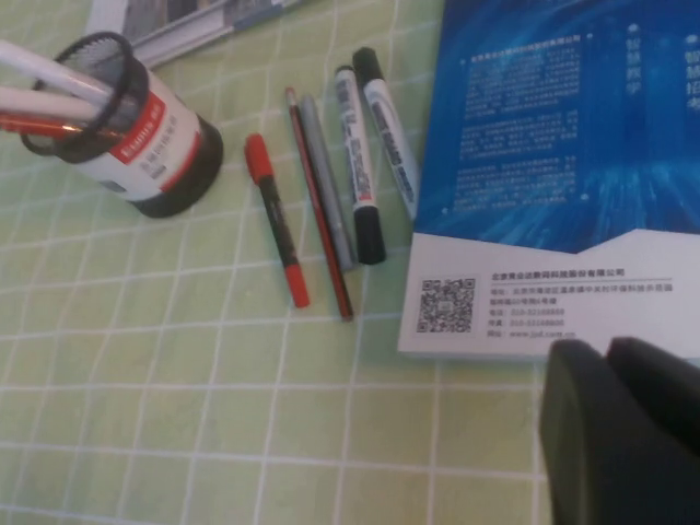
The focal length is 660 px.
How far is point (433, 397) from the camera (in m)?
0.327
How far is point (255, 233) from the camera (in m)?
0.426
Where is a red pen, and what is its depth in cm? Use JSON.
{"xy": [256, 152], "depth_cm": 44.4}
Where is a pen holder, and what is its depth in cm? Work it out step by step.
Pixel: (147, 147)
Edges: (99, 182), (157, 79)
Size in pixels = sqrt((157 - 99)^2 + (182 - 79)^2) = 118 px
Real size: about 7.7 cm
Depth = focal length * real size / size in pixels = 660 * 7.7 / 118 = 43.1 cm
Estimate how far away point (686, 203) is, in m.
0.279
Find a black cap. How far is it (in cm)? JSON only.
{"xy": [365, 60], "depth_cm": 42.4}
